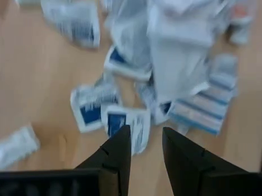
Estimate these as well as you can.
Operator: How far is the blue-and-white packet at (140, 124) from where the picture was taken?
Robot: ~0.181 m.
Operator: Is the pointing axis of your fingers within 0.01 m of the blue-and-white packet at (140, 124)? Answer yes or no.
Robot: No.
